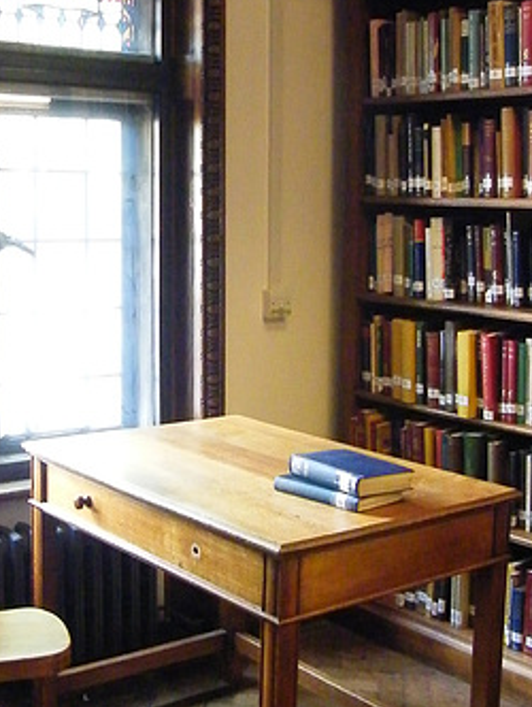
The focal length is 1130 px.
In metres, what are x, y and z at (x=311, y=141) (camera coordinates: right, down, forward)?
(0.16, -0.75, 3.97)

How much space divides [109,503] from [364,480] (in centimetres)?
68

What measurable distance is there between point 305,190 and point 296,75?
402 millimetres

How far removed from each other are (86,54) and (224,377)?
3.79 feet

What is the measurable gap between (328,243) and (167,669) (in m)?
1.56

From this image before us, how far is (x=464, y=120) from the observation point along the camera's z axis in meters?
3.82

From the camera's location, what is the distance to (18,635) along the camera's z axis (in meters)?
2.18

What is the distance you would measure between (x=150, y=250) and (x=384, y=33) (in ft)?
3.64

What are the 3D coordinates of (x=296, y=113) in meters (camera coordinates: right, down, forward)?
(0.11, -0.84, 3.92)

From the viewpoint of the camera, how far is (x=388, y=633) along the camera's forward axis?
12.8ft

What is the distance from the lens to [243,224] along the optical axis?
3.80 meters

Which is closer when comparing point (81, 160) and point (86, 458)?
point (86, 458)

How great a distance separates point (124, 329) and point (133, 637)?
38.8 inches

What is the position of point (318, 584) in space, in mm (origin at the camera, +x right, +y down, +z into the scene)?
(104, 467, 2343)

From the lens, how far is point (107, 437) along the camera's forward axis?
310cm

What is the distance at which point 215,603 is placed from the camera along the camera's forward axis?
12.3 feet

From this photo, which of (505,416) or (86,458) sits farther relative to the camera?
(505,416)

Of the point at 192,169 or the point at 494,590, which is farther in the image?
the point at 192,169

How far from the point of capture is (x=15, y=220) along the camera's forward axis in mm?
3412

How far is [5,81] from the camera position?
332 cm

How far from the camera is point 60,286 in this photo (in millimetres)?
3546
